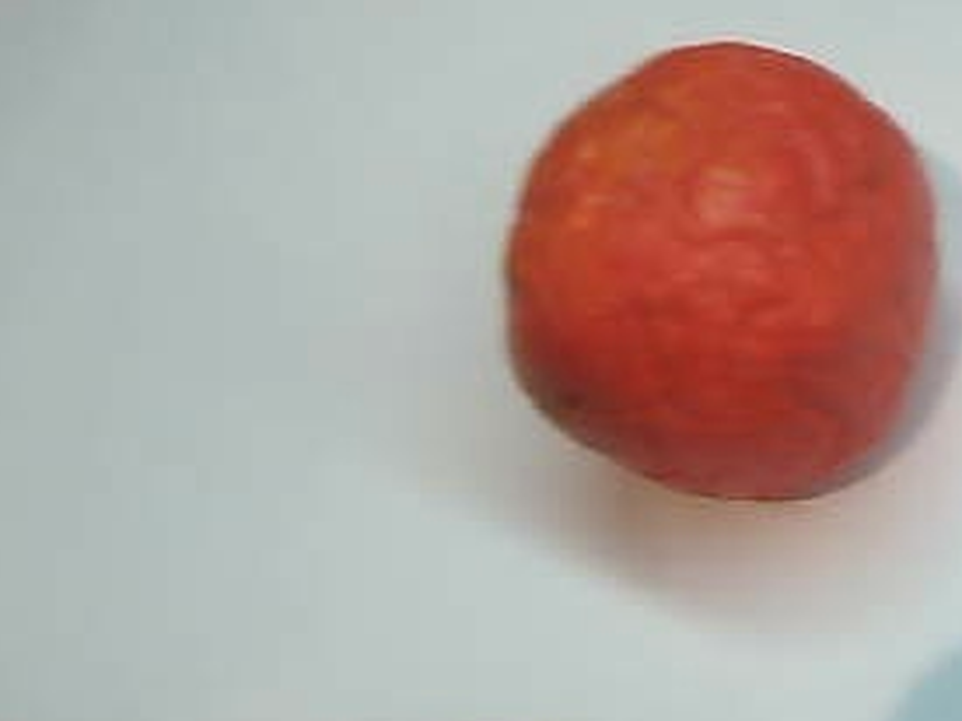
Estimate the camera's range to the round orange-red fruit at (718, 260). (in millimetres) 234
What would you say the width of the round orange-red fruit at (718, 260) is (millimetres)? 68
